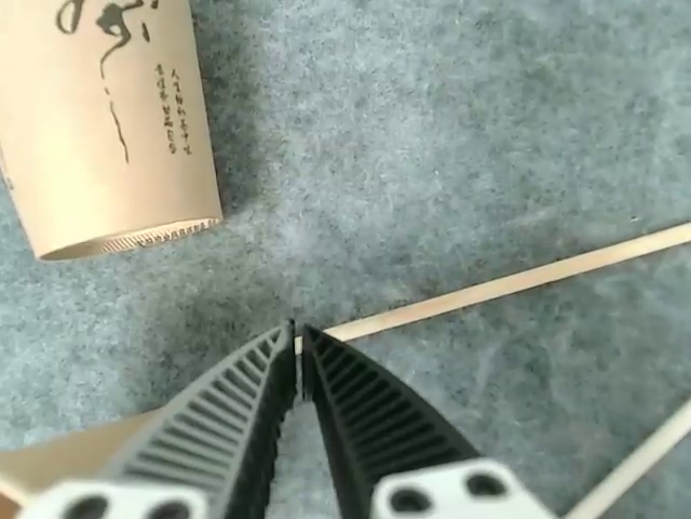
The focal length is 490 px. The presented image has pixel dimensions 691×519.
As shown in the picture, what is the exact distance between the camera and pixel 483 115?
15.1cm

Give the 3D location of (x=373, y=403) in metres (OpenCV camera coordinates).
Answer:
(0.006, 0.028, 0.095)

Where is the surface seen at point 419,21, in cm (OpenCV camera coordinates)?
(2.4, -7.5, 15.5)

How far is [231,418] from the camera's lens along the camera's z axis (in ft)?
0.301

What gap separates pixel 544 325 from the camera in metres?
0.146

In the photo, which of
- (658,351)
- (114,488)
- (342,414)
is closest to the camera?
(114,488)

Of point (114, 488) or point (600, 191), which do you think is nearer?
point (114, 488)

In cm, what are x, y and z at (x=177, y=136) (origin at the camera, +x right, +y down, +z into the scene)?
(-4.1, -3.1, 12.1)

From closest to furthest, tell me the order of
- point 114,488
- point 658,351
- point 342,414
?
point 114,488 → point 342,414 → point 658,351

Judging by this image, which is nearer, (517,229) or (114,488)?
(114,488)

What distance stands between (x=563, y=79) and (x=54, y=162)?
14.2 centimetres

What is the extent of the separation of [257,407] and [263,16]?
0.126 m

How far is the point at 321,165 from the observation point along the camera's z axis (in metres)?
0.156

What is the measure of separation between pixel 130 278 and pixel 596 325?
146 mm

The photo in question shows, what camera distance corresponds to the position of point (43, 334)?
0.162m

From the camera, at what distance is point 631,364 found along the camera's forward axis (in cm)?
14.3

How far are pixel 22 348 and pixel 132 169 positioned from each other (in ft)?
0.298

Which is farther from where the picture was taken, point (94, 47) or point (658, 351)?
point (658, 351)

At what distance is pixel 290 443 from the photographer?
15.2cm

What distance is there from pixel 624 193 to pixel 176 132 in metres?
0.128

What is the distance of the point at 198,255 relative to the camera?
158 mm

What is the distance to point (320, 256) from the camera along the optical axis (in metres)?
0.154
